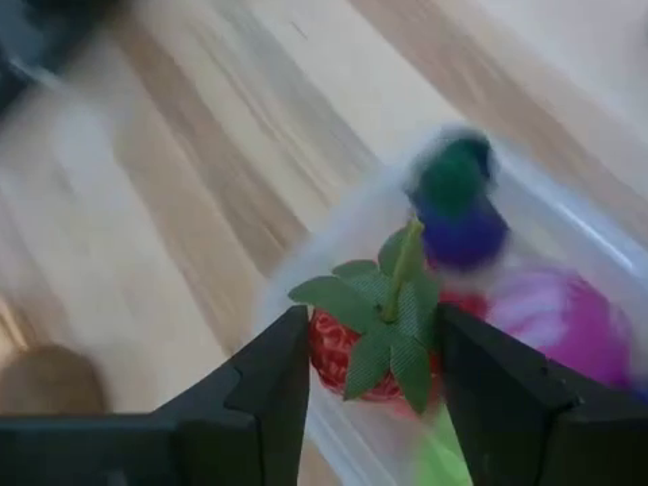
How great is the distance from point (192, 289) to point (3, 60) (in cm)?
24.2

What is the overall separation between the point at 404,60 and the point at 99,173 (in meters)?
0.22

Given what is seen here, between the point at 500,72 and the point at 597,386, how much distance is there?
0.18 metres

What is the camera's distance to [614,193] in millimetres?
181

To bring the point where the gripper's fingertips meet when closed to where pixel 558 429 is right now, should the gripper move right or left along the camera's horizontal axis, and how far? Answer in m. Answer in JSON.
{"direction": "right", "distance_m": 0.018}

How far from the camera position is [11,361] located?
24.8cm

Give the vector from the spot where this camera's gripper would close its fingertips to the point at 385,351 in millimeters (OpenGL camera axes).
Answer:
(1, -4, 15)

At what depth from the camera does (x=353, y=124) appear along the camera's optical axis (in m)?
0.23

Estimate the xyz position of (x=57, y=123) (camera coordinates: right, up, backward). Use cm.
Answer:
(-19.9, 8.9, -33.0)

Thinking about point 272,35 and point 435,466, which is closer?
point 435,466

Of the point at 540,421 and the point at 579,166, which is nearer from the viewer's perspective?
the point at 540,421

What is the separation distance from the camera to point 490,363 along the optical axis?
0.244 ft

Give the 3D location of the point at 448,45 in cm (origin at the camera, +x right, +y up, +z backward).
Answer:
(6.3, 10.0, -22.0)

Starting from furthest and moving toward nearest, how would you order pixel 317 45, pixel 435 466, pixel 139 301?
pixel 139 301
pixel 317 45
pixel 435 466

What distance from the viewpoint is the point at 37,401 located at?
238 mm

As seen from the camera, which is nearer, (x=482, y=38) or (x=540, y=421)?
(x=540, y=421)

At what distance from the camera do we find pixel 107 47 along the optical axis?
0.32m

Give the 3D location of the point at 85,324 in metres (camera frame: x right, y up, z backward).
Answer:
(-0.156, -0.053, -0.288)

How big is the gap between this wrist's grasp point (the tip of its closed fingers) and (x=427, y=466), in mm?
81

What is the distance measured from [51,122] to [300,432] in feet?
1.12

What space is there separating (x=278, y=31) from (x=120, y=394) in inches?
9.42

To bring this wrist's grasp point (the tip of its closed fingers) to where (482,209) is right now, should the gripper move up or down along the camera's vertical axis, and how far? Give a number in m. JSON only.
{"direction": "up", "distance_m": 0.031}

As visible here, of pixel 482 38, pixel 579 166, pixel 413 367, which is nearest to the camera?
pixel 413 367

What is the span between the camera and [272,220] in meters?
0.24

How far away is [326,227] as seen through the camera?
0.23 metres

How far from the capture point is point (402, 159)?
0.22 metres

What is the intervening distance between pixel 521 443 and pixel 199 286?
0.22 meters
